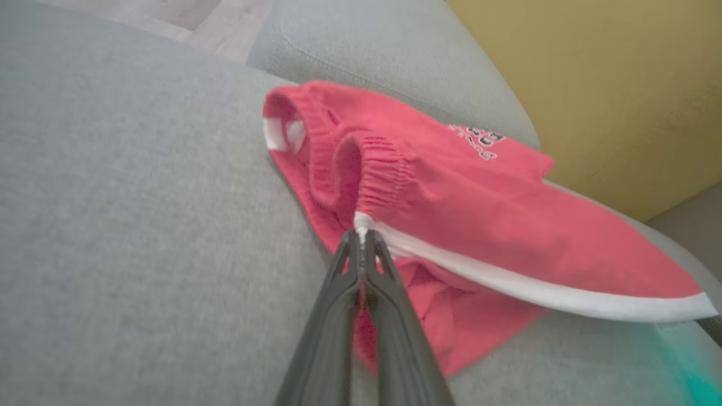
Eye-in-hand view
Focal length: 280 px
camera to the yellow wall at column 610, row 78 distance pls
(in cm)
approximately 49.5 cm

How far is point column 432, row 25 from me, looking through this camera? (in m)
approximately 0.596 m

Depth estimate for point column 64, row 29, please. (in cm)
approximately 18.1 cm

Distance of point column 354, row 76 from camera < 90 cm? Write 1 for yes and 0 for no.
1

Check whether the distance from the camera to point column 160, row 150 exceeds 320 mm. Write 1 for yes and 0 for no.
0

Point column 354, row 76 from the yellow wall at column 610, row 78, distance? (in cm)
approximately 49.3 cm

